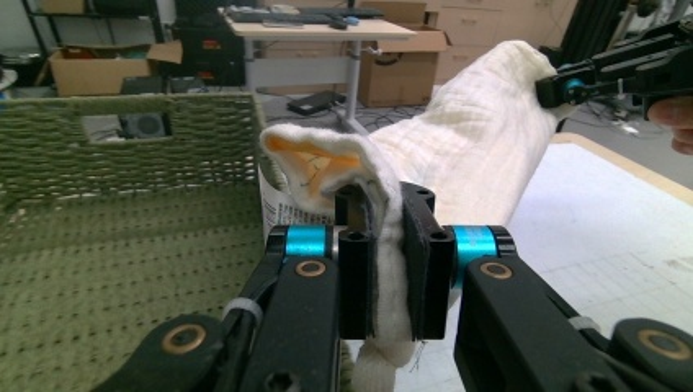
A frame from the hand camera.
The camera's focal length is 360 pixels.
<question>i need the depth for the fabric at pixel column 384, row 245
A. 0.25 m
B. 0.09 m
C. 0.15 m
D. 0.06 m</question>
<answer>B.</answer>
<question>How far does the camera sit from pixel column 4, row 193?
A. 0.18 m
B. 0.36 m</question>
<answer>B.</answer>
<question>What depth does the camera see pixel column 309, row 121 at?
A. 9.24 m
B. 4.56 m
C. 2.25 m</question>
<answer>C.</answer>
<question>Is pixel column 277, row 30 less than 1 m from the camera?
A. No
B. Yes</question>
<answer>A.</answer>
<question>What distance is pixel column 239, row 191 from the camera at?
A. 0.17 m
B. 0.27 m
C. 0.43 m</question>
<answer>C.</answer>
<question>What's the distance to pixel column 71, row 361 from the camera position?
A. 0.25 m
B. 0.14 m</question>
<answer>A.</answer>
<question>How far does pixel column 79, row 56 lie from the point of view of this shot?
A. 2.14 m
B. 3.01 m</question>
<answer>A.</answer>
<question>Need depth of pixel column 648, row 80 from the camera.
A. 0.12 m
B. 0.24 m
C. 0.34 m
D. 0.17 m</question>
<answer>B.</answer>
